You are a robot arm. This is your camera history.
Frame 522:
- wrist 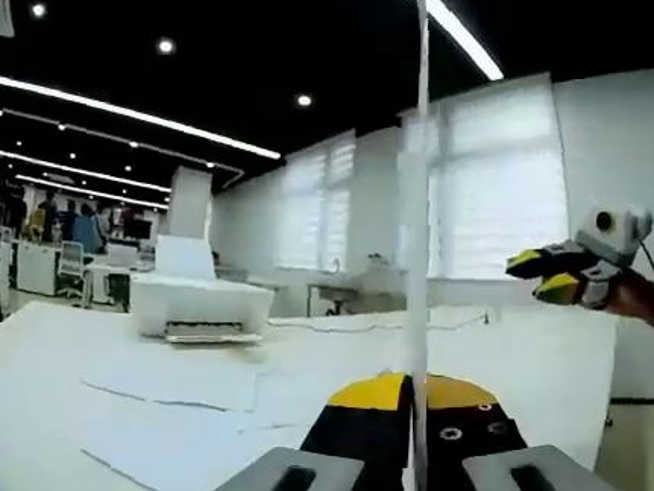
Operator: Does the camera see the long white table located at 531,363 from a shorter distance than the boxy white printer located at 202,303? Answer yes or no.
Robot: yes
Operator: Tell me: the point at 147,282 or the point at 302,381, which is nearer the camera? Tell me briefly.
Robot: The point at 302,381, it seems.
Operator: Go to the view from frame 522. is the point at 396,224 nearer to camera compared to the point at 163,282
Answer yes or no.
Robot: no
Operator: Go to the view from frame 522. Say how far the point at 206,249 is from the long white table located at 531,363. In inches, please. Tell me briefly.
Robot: Close to 43.6 in.
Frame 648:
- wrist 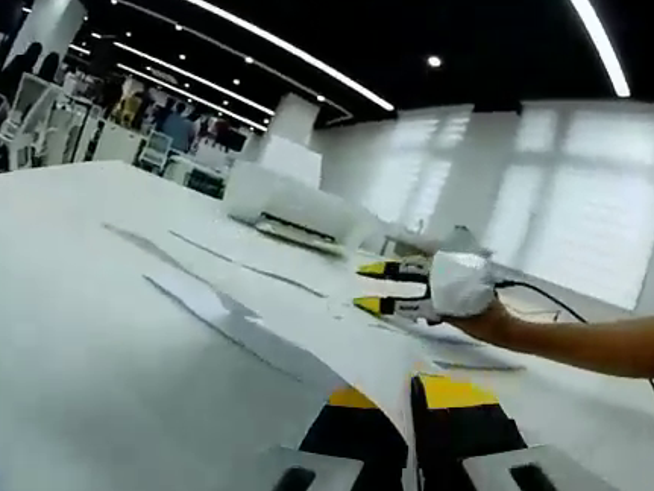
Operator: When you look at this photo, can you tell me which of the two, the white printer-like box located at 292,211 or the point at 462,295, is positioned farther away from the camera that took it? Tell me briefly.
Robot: That would be the white printer-like box located at 292,211.
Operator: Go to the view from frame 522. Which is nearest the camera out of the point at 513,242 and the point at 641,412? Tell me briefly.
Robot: That's the point at 641,412.
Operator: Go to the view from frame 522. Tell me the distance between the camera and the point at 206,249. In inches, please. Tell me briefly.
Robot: Around 45.4 in.
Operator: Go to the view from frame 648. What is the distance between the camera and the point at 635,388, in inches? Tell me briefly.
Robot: Roughly 13.6 in from the viewpoint.
